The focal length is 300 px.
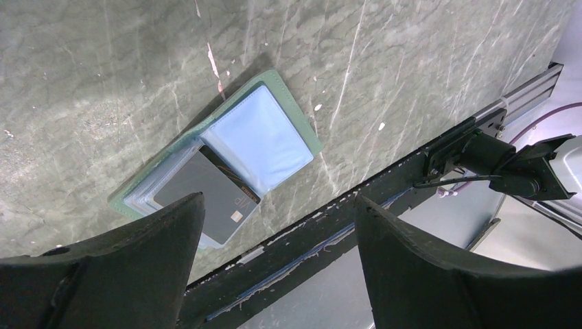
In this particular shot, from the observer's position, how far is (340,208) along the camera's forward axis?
388 mm

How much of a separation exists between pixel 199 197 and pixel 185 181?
8.2 cm

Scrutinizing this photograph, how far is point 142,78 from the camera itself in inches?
7.39

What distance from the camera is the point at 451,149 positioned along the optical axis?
0.457 meters

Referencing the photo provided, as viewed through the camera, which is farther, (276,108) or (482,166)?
(482,166)

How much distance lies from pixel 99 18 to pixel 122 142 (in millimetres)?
77

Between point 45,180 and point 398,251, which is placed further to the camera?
point 45,180

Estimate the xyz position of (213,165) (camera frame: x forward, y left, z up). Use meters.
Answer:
(0.228, 0.059, 0.001)

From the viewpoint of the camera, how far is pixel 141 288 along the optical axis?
8.8 centimetres

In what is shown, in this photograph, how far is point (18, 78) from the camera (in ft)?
0.511

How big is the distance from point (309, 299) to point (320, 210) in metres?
0.183

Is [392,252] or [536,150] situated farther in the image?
[536,150]

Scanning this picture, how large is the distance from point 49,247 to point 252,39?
20.7 centimetres

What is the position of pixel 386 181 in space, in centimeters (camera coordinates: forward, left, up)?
(41.7, -13.6, -2.1)

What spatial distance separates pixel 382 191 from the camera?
425 millimetres

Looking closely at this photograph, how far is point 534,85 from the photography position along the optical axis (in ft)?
1.776

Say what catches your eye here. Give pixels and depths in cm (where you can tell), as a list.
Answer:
- card holder (302, 130): 26.2 cm
- dark card (206, 199)

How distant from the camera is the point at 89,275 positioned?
0.065m
